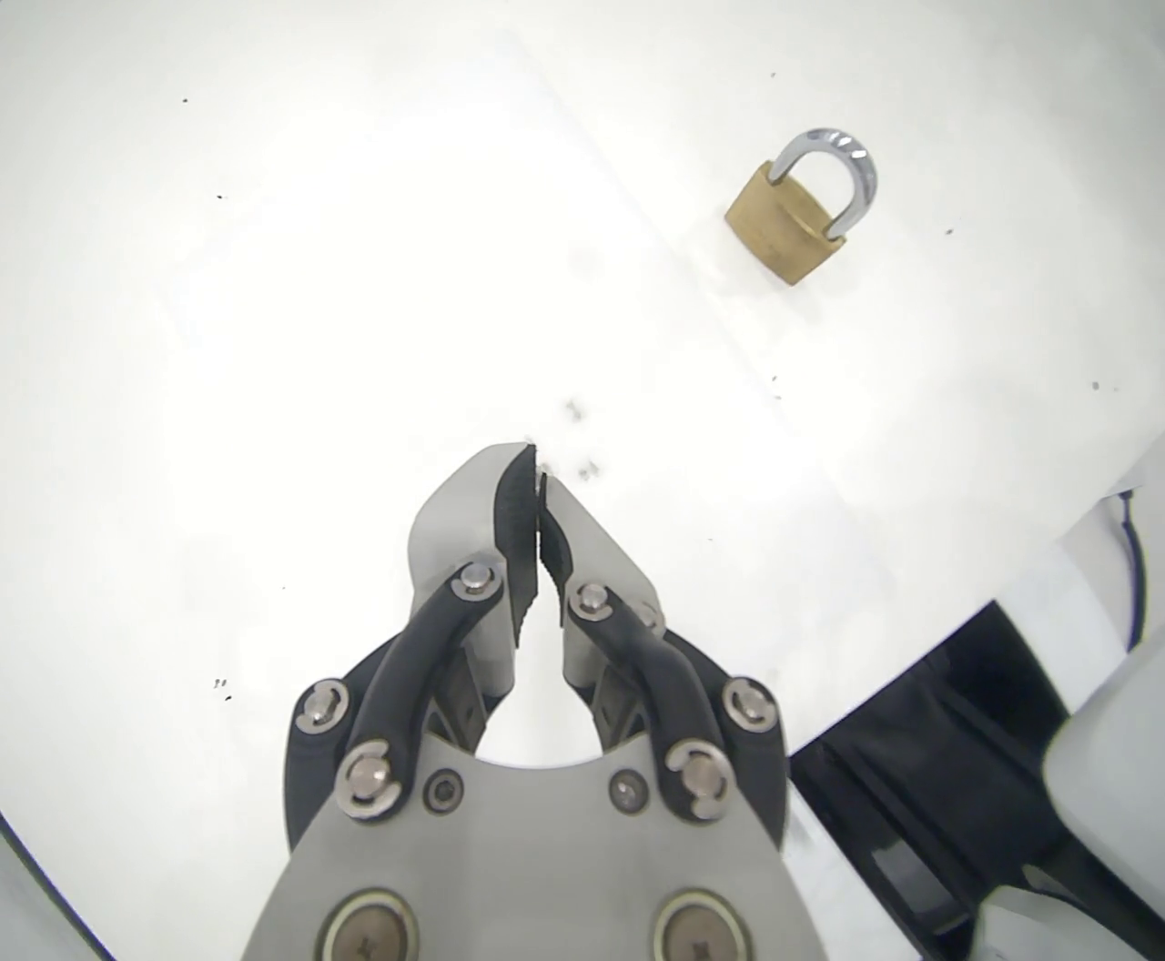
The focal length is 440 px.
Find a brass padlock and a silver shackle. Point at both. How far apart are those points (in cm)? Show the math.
Brass padlock: at (774, 215), depth: about 16.9 cm
Silver shackle: at (819, 141), depth: about 13.7 cm
Difference across the image: about 0.7 cm
Depth difference = 16.9 - 13.7 = 3.2 cm
Total distance = sqrt(difference across the image^2 + depth difference^2) = sqrt(0.7^2 + 3.2^2) = 3.3 cm
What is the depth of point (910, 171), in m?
0.19
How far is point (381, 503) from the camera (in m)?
0.19
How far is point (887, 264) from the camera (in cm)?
19.5
